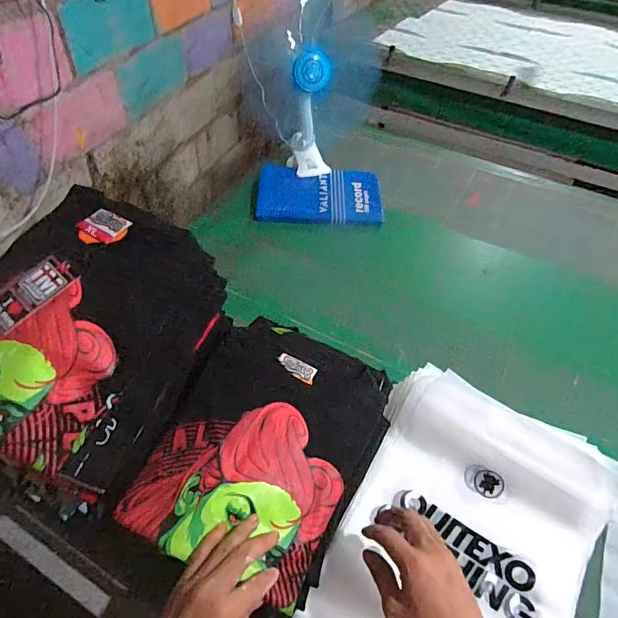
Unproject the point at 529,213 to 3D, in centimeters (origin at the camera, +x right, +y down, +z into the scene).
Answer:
(54.1, -23.4, 108.0)

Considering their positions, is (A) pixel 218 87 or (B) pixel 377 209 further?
(A) pixel 218 87

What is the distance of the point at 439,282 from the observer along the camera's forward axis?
0.892m

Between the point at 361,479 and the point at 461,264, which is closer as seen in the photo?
the point at 361,479

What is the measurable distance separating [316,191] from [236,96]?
5.735 feet

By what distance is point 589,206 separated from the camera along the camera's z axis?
1.087m

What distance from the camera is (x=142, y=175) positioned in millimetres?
1929

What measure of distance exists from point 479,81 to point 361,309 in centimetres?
146.1

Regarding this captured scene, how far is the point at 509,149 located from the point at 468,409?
5.138 ft

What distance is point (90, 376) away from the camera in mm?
445

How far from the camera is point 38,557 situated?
0.528 meters

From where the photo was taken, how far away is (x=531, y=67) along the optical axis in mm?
1927

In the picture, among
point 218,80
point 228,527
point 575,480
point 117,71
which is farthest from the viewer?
point 218,80

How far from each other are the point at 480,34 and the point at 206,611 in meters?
2.619

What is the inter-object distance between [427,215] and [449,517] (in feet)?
2.335

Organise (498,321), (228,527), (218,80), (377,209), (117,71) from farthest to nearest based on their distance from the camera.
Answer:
(218,80)
(117,71)
(377,209)
(498,321)
(228,527)

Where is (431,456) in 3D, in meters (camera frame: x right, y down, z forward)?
(0.167, 0.201, 0.599)

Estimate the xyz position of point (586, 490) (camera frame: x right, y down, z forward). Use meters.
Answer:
(0.330, 0.216, 0.524)

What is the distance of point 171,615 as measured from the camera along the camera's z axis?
15.07 inches

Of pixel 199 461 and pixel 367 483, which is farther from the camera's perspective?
pixel 367 483

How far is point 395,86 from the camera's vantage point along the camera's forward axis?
1.760 metres

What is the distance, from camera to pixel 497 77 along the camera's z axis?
1812 millimetres

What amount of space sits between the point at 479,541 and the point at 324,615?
208 millimetres
